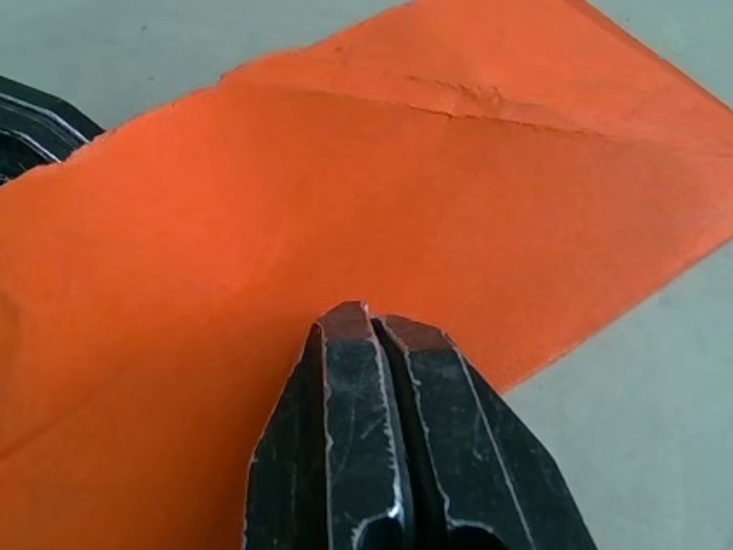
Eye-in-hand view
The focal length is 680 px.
Input: I want to know how far pixel (599, 7) is from the camera.
A. 16.4cm B. 8.0cm C. 33.6cm D. 68.8cm
Output: A
Input: What's the distance between pixel (590, 25) and pixel (159, 227)?
A. 27.0cm B. 6.8cm C. 10.7cm D. 17.0cm
Output: C
Input: What depth would a depth sensor at the camera report for pixel (590, 25)?
A. 15.5cm B. 7.4cm
Output: A
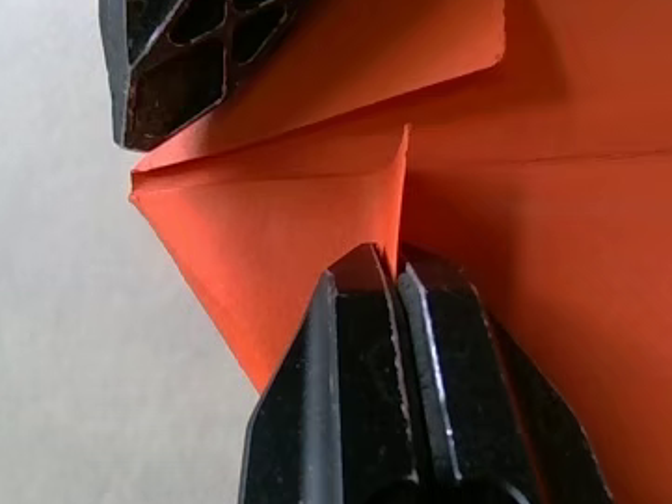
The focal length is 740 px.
Input: I want to know how far pixel (261, 106) is from the camera.
A. 35.0cm B. 6.7cm C. 11.6cm D. 20.1cm
Output: C
Input: What's the distance between pixel (663, 402) and pixel (566, 179)?
A. 1.5cm B. 3.0cm
Output: B
Input: What depth would a depth sensor at the camera report for pixel (635, 384)?
A. 8.3cm B. 13.6cm
Output: A
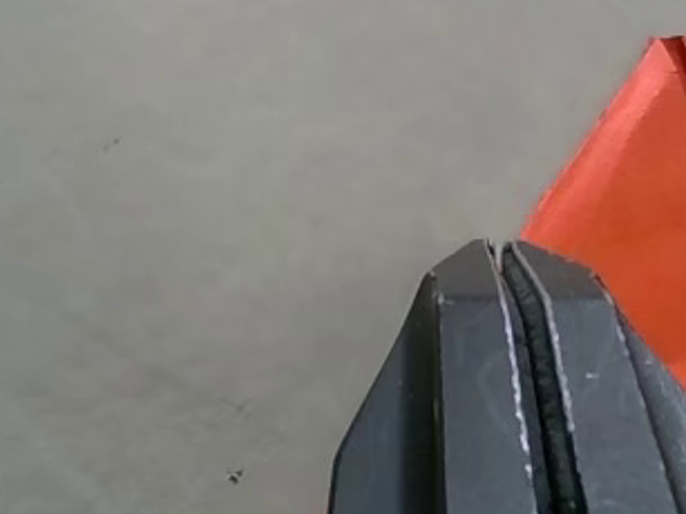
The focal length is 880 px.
Input: I want to know how far pixel (103, 273) is from the camera.
A. 0.9cm B. 4.2cm C. 1.9cm D. 9.1cm
Output: D
Input: What's the distance between pixel (492, 439) and pixel (45, 235)?
A. 36.5cm B. 9.8cm C. 19.0cm D. 5.1cm
Output: D
Input: What depth would a depth sensor at the camera report for pixel (492, 439)?
A. 1.7cm B. 6.3cm C. 3.2cm
Output: B
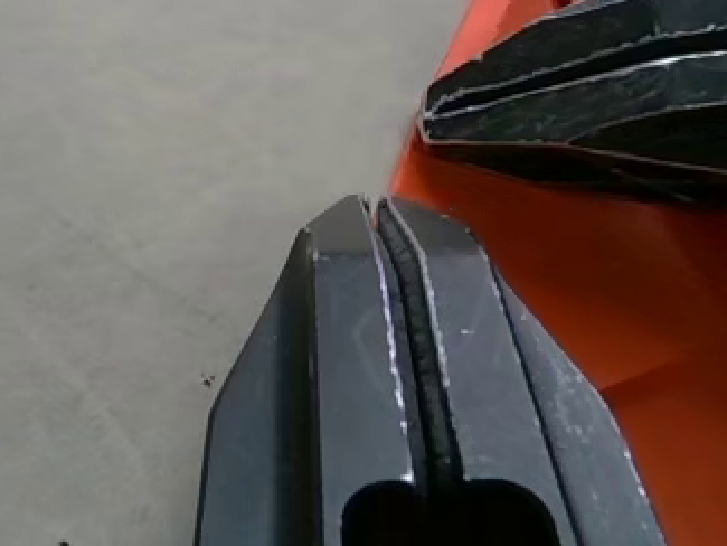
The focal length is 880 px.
Input: I want to know how far pixel (36, 473) is from the camera.
A. 8.3cm B. 4.0cm C. 35.9cm D. 17.3cm
Output: A
Input: What's the distance between pixel (495, 146) and pixel (332, 81)?
A. 1.3cm B. 2.3cm
Output: B
Input: What depth would a depth sensor at the camera report for pixel (725, 309)?
A. 12.9cm B. 49.1cm C. 20.1cm D. 31.4cm
Output: A
